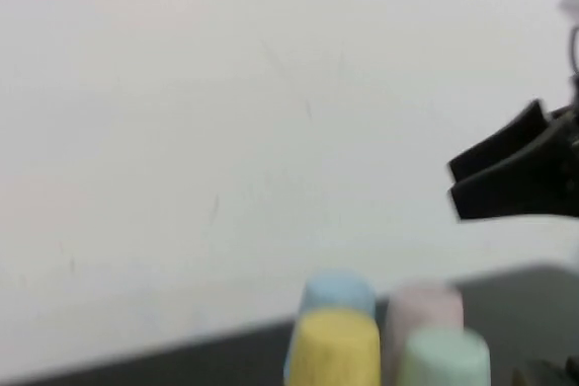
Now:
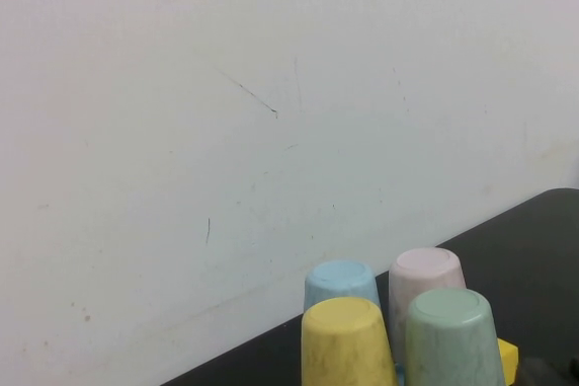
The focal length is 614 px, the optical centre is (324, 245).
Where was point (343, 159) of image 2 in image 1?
[361, 180]
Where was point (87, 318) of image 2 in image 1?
[71, 272]
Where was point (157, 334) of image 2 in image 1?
[136, 306]
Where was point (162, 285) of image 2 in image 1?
[154, 257]
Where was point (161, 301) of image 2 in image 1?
[149, 273]
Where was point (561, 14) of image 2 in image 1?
out of view
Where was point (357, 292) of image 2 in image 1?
[358, 308]
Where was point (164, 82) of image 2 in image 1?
[211, 58]
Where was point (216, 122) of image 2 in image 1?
[250, 110]
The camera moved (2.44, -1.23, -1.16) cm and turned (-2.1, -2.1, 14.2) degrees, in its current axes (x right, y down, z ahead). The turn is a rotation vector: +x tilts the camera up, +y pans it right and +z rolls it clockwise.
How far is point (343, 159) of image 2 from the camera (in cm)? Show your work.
Same point in image 1: (361, 180)
Lens distortion: small
Without the rotation = (361, 180) rotated by (2.1, 2.1, -14.2) degrees = (364, 147)
Disparity in x = 364 - 343 = 21 px
Pixels from centre = 364 - 324 = 40 px
Depth = (focal length × move right - pixels from centre × move ahead) / disparity = (614 × 2.44 - 40 × (-1.16)) / 21 = (1498.16 - (-46.4)) / 21 = 1544.56 / 21 = 73.6 cm
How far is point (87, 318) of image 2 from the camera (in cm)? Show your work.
Same point in image 1: (71, 272)
Lens distortion: small
Without the rotation = (71, 272) rotated by (2.1, 2.1, -14.2) degrees = (109, 307)
Disparity in x = 109 - 87 = 22 px
Pixels from centre = 109 - 324 = -215 px
Depth = (focal length × move right - pixels from centre × move ahead) / disparity = (614 × 2.44 - (-215) × (-1.16)) / 22 = (1498.16 - 249.4) / 22 = 1248.76 / 22 = 56.8 cm
